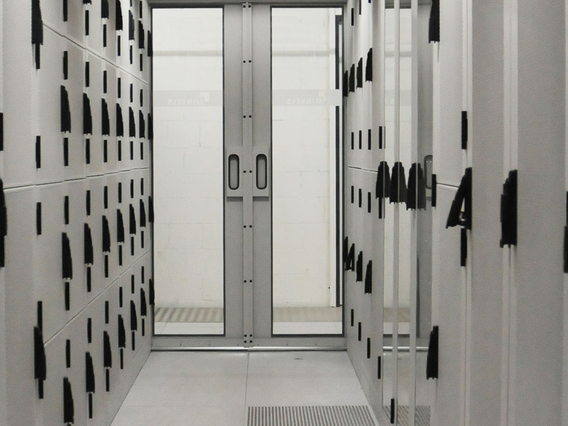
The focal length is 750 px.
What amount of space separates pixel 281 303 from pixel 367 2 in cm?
257

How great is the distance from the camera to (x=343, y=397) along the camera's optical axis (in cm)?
485

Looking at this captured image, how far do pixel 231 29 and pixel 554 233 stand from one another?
4546mm

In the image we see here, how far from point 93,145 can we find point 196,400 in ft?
6.22

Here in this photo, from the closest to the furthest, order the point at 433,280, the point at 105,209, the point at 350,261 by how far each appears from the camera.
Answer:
1. the point at 433,280
2. the point at 105,209
3. the point at 350,261

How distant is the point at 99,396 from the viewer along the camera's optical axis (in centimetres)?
389

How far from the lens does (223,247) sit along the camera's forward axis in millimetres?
5970

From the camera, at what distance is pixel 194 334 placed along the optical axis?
6.03 metres

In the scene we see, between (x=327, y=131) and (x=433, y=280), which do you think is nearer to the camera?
(x=433, y=280)

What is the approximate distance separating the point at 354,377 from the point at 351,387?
25cm

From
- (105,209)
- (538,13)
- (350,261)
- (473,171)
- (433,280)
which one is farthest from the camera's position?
(350,261)

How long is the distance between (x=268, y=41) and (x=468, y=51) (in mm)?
3730

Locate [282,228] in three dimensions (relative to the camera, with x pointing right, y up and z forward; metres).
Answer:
(-0.02, -0.12, 6.00)

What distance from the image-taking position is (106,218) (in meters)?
4.04

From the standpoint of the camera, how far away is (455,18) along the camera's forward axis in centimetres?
248

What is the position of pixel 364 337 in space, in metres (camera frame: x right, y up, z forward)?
(0.51, -0.80, 4.87)

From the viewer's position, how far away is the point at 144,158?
5461 mm

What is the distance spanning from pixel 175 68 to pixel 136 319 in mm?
2021

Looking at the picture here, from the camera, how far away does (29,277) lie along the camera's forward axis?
266cm

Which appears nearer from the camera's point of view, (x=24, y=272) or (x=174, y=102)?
(x=24, y=272)

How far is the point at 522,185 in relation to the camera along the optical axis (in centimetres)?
192

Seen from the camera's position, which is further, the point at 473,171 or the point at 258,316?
the point at 258,316

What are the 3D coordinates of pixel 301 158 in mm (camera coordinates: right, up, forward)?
(138, 438, 5973)
